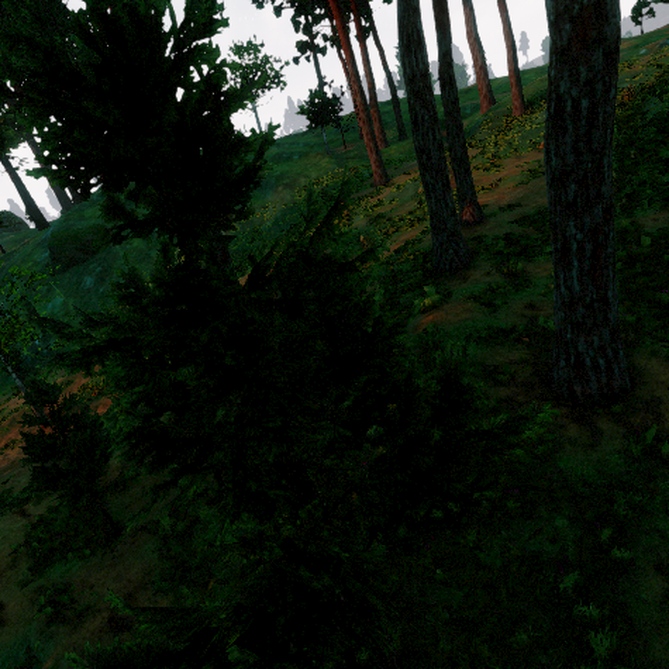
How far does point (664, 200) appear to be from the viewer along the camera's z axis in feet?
44.5

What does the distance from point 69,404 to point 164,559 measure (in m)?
3.41

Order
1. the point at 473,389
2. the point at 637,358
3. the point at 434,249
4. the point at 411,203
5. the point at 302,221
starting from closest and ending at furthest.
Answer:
the point at 473,389
the point at 637,358
the point at 434,249
the point at 411,203
the point at 302,221

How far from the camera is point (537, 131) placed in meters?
25.6

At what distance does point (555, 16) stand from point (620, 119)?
824 inches

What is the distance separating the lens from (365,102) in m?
29.5

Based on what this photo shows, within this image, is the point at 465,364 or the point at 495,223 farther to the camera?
the point at 495,223

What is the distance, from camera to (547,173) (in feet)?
20.9

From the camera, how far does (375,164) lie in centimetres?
3094

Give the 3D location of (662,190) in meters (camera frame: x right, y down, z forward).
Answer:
(9.41, -4.14, 13.97)

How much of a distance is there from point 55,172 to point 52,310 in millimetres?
39732

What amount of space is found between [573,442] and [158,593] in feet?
22.5

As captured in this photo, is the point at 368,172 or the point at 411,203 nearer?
the point at 411,203

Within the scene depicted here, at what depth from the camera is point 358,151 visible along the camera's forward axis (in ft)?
135

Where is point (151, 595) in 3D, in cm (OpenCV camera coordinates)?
(-304, 431, 713)

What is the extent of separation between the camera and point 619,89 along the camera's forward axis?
81.7ft

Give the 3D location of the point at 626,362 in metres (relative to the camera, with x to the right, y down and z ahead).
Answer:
(4.32, 0.43, 7.11)

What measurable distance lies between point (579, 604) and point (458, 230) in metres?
10.6

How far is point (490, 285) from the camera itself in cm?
1163

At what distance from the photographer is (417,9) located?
450 inches

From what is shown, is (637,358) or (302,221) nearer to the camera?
(637,358)

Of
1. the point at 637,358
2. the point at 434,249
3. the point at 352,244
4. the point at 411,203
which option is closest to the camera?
the point at 637,358

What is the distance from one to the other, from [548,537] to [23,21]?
21.6 ft
